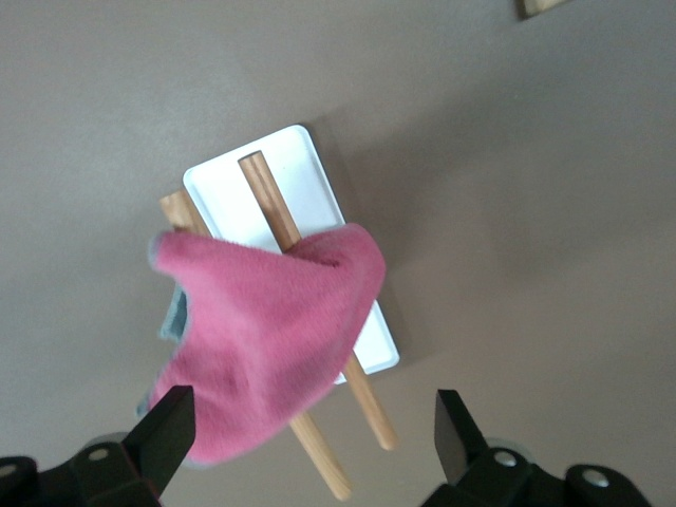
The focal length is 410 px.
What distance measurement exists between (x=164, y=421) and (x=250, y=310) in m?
0.07

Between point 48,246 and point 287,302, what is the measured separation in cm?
27.3

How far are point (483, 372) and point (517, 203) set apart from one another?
178mm

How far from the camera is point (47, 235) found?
0.34 meters

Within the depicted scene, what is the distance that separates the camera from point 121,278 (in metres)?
0.36

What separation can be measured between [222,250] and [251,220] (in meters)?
0.15

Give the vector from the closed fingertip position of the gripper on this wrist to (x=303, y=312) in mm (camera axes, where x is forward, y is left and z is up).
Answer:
(33, 8, 36)

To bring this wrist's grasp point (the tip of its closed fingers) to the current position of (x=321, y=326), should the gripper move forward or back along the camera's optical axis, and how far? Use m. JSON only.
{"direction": "forward", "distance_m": 0.039}

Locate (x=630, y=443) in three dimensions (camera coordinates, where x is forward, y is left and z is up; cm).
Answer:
(46.9, -33.3, -21.4)

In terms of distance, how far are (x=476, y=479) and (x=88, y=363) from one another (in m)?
0.41

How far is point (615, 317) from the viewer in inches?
15.77

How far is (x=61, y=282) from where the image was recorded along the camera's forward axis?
0.36 metres

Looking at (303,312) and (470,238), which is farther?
(470,238)

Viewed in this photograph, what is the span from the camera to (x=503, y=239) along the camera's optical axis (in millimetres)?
362

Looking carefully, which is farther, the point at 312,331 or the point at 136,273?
the point at 136,273

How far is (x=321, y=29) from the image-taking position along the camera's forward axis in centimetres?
29.2

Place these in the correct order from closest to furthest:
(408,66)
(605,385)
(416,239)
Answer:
(408,66) < (416,239) < (605,385)

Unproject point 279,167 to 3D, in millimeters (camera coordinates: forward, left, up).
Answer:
(325, 49, 72)

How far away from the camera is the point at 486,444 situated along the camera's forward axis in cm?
11.6

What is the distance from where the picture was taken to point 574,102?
32.0cm

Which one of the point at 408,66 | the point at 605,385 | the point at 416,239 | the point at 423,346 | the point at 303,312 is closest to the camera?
the point at 303,312

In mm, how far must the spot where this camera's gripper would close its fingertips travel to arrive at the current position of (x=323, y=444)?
137

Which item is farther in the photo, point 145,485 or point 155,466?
point 155,466

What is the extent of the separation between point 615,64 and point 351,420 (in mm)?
400

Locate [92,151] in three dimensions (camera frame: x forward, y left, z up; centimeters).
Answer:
(31.7, 19.5, 8.3)

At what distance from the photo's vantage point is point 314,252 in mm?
220

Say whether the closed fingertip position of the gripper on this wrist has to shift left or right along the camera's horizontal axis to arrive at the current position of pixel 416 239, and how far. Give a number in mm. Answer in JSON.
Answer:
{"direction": "right", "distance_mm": 76}
